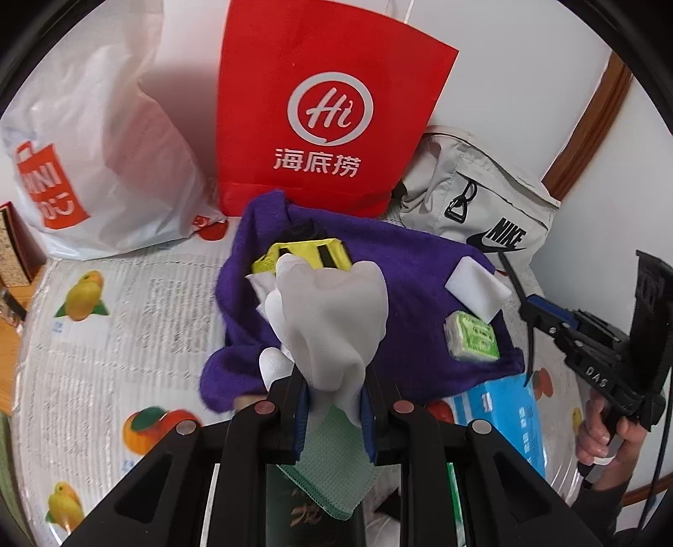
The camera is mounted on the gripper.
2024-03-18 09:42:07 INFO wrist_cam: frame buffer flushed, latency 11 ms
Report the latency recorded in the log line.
The recorded latency is 11 ms.
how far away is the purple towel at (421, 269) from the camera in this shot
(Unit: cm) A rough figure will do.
33 centimeters.
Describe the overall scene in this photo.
A black two-jawed gripper holds soft white and pale green fabric over a table with a fruit-patterned cover. A crumpled towel with several small items on it lies behind the gripper, and bags stand against the wall. A hand is visible at the right, near another black gripper device.
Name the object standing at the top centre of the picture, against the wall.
A paper shopping bag
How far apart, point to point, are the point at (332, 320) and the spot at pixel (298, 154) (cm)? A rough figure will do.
23 centimeters.
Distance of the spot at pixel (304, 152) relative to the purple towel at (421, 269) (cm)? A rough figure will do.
21 centimeters.
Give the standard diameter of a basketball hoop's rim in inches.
A standard basketball rim is 18 inches in diameter.
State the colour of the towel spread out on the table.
Purple
